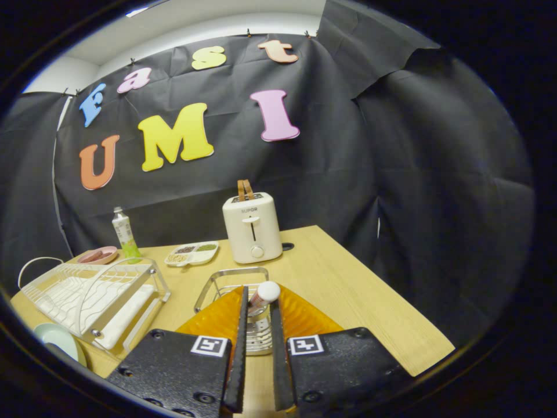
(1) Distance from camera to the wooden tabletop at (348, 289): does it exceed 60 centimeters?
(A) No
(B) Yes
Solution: A
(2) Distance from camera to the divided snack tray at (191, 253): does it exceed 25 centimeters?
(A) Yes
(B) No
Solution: A
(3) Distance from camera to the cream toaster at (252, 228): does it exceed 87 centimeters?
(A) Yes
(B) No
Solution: B
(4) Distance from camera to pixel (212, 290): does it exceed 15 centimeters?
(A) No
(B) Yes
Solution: B
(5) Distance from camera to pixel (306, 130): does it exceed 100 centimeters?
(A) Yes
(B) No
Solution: B
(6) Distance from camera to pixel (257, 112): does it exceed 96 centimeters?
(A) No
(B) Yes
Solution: A
